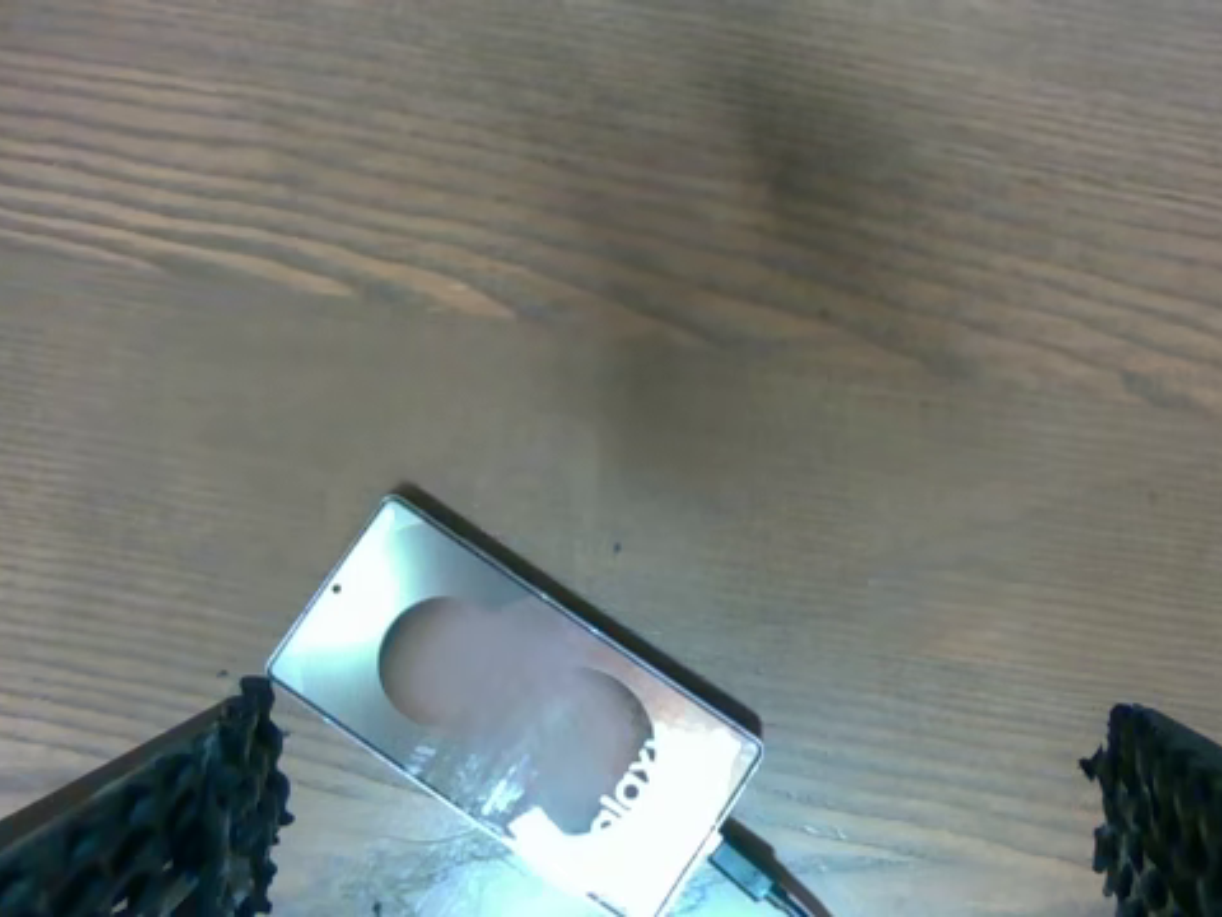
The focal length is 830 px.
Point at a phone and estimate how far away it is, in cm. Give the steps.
Position in the image: (441, 653)
Opposite edges: (331, 570), (709, 844)
Span in pixels = √((709 - 331)² + (844 - 570)²) = 467 px
Actual span ≈ 16.2 cm
Distance from the camera = focal length · actual span / span in pixels = 830 · 16.2 / 467 = 28.8 cm
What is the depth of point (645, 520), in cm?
30.8
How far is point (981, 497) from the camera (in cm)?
31.7
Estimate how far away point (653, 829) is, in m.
0.285
